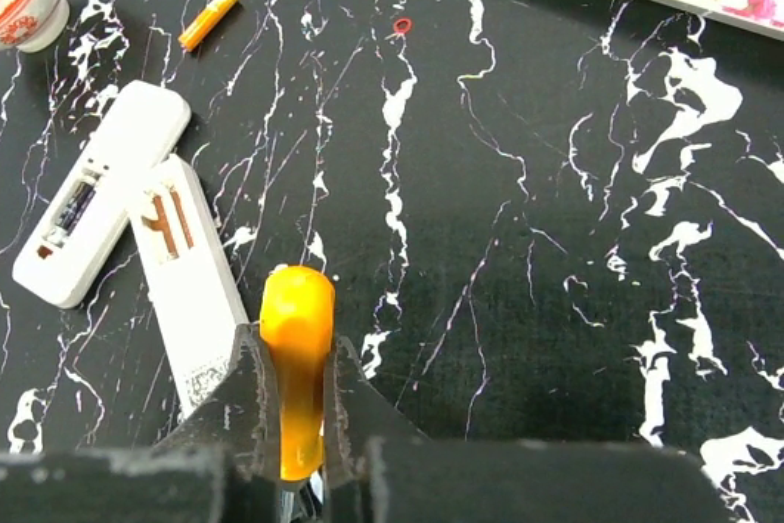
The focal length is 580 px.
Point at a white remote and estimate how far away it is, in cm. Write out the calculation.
Pixel: (83, 222)
Edges: (38, 296), (164, 89)
Span in pixels = sqrt((164 - 38)**2 + (296 - 89)**2) = 242 px
True span ~ 13.1 cm
Distance = focal length * true span / span in pixels = 580 * 13.1 / 242 = 31.4 cm
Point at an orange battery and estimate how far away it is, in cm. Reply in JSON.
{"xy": [225, 0], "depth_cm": 33.8}
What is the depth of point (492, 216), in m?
0.244
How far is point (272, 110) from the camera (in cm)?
30.8
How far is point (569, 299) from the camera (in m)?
0.222
